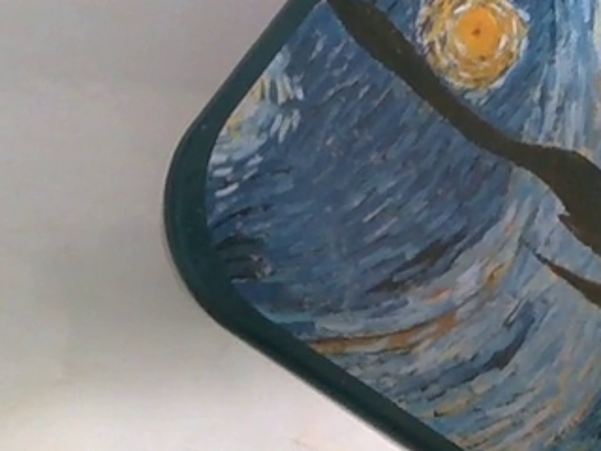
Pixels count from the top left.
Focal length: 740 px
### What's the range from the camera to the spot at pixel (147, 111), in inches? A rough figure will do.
Roughly 6 in from the viewpoint.

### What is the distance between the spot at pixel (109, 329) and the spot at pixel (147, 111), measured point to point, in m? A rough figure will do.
roughly 0.04 m

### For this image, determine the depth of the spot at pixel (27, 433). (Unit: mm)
Roughly 139 mm.

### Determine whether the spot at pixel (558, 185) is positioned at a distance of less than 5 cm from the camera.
No

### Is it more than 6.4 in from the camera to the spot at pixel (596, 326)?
No

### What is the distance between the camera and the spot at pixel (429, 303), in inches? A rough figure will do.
I'd estimate 4 in.

